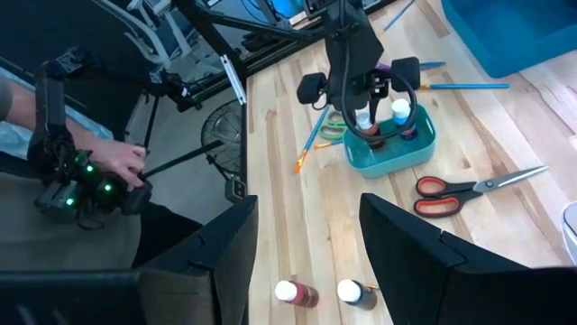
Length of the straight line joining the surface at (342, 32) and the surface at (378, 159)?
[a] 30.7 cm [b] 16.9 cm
[a] 30.7 cm

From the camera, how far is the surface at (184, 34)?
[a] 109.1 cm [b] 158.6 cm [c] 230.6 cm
[c] 230.6 cm

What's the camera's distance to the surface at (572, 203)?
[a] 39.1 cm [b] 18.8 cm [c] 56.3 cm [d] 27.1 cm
[a] 39.1 cm

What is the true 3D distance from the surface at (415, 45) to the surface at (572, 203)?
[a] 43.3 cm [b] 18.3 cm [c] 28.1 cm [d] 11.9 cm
[a] 43.3 cm

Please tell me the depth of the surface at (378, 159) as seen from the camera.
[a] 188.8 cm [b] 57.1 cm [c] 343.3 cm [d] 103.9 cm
[b] 57.1 cm

